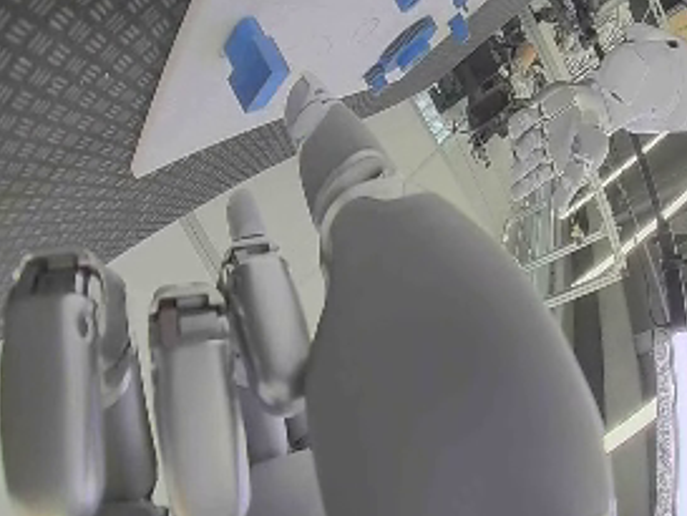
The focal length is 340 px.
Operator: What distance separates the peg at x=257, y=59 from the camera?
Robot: roughly 122 millimetres
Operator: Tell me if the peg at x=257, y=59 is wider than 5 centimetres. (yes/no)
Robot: no
